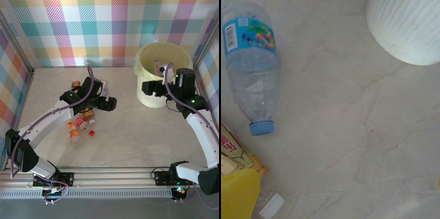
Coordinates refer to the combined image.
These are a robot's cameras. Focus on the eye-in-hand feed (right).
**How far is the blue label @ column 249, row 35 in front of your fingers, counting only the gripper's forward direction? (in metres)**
About 0.199 m along the axis.

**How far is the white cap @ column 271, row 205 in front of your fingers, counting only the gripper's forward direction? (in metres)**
About 0.083 m along the axis.

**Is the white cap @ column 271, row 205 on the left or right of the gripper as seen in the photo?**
My answer: left.

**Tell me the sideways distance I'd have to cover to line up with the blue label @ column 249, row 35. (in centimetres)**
Just about 13.7 cm left.

